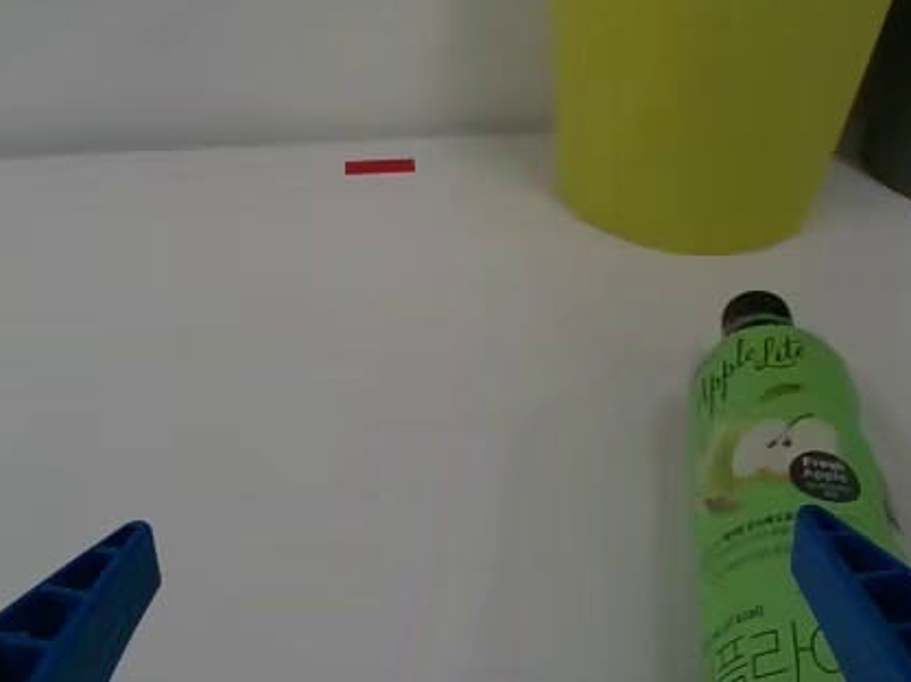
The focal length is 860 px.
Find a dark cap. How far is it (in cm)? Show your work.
Position in the image: (748, 307)
Opposite edges: (721, 316), (786, 305)
Size in pixels = √((786 - 721)² + (316 - 305)²) = 66 px
Actual size ≈ 2.8 cm
Distance from the camera = focal length · actual size / size in pixels = 860 · 2.8 / 66 = 36.5 cm
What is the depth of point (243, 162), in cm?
56.8
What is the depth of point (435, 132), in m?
0.60
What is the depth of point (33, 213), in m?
0.52
